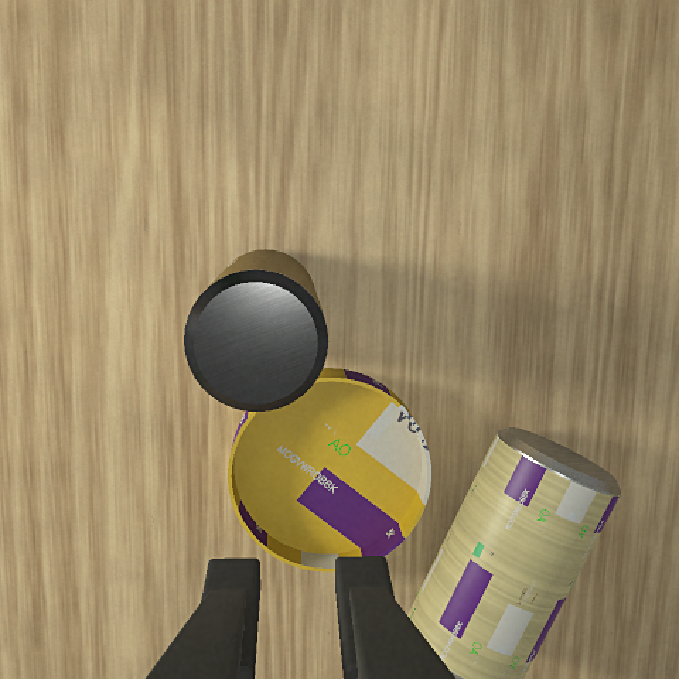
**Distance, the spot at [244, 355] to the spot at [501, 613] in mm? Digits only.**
197

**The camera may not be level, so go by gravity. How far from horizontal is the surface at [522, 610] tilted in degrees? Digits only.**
5

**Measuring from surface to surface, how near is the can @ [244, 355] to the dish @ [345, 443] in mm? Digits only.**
17

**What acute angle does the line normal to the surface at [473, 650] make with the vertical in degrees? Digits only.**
17

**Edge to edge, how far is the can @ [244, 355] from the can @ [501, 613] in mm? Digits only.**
110

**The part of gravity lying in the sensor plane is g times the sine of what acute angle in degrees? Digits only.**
11

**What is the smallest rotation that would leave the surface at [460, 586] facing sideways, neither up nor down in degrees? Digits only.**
39

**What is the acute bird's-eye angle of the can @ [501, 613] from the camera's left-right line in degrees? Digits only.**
66

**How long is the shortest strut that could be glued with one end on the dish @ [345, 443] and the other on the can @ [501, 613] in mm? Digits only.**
17

